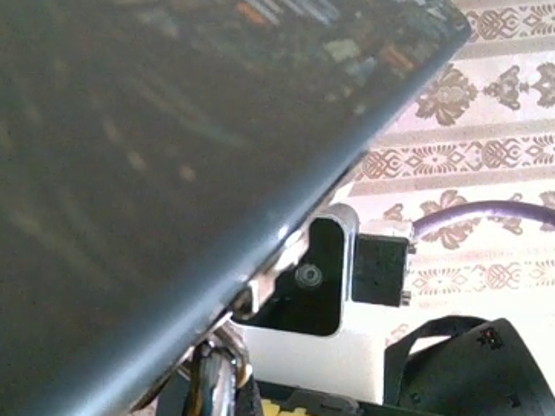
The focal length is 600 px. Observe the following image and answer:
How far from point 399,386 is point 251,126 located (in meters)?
0.219

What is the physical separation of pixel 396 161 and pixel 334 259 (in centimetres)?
53.4

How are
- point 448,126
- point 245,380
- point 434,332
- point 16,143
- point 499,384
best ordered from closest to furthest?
1. point 16,143
2. point 245,380
3. point 499,384
4. point 434,332
5. point 448,126

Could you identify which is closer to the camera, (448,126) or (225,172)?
(225,172)

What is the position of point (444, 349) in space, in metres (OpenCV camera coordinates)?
(0.074, 0.064, 0.271)

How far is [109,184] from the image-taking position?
0.058 m

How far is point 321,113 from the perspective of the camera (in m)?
0.082

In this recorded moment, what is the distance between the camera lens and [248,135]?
0.072 m

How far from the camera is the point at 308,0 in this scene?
0.323ft

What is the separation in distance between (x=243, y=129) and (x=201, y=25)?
17 millimetres

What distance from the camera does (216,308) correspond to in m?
0.061

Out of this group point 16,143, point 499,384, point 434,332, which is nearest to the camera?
point 16,143

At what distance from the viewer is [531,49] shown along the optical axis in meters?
0.716

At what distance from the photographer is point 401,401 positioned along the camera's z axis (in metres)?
0.261

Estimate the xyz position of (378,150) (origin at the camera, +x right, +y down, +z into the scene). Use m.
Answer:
(0.113, -0.064, 0.710)

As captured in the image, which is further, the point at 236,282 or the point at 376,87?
the point at 376,87

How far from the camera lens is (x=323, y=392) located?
0.208 m

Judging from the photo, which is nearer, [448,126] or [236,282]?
[236,282]

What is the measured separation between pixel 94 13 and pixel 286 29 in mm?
30

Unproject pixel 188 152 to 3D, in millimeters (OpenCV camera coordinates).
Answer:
(-10, -6, 66)

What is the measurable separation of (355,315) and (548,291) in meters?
0.602

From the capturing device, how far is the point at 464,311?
72.2cm

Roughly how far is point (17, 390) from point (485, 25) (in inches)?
29.30
